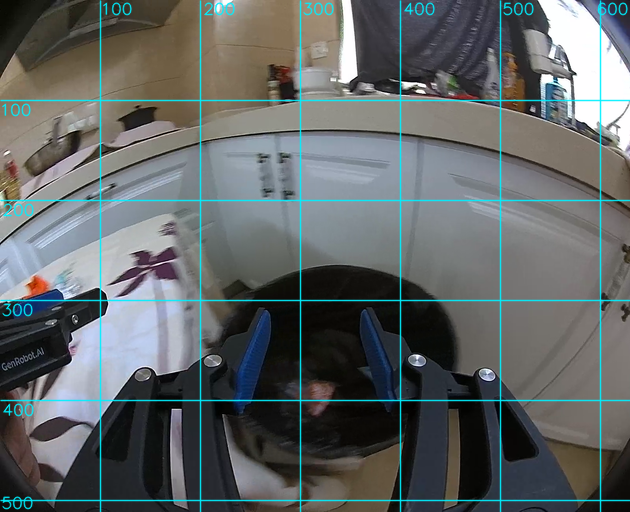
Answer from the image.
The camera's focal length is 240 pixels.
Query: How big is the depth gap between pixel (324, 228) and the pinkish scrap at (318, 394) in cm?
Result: 25.6
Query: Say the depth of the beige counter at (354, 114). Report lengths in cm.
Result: 35.1
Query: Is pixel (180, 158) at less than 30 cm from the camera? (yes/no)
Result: no
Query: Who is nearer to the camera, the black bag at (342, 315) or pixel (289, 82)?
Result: black bag at (342, 315)
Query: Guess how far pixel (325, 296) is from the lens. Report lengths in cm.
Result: 37.0
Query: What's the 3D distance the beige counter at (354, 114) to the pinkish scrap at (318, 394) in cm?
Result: 43.7
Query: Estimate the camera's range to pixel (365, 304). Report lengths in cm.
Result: 36.1
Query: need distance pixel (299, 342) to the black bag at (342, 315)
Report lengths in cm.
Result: 8.1
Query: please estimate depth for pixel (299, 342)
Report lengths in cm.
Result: 35.1
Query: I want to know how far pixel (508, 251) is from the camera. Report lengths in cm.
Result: 29.7
